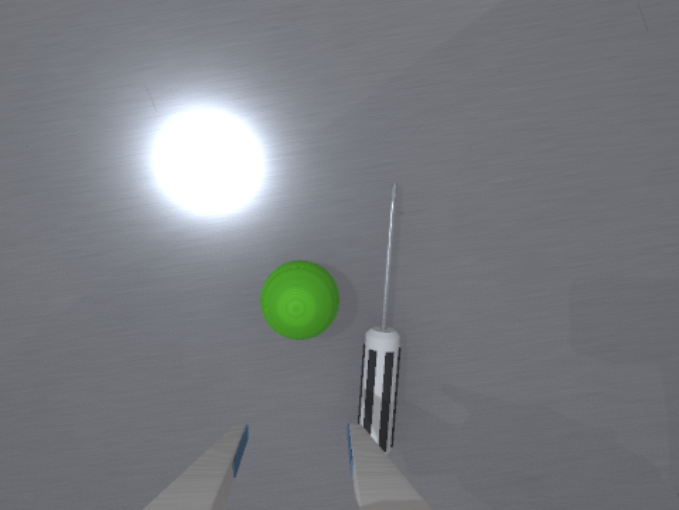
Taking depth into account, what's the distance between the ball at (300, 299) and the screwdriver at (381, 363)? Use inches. approx 2.4 in
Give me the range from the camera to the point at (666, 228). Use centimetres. It's roughly 25.0 cm from the lens.
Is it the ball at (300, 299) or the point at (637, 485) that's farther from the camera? The point at (637, 485), it's more distant.
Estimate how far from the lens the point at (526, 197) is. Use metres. It's roughly 0.249 m from the lens.
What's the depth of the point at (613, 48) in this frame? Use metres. I'd estimate 0.241 m.
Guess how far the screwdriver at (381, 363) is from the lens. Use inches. Approximately 9.4 in.
